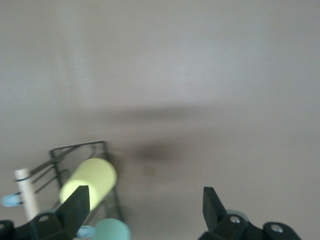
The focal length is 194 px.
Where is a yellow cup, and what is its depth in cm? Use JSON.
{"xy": [88, 180], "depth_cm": 32.0}
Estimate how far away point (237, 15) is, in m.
0.389
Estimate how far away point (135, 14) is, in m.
0.399
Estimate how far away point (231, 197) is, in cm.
44.9
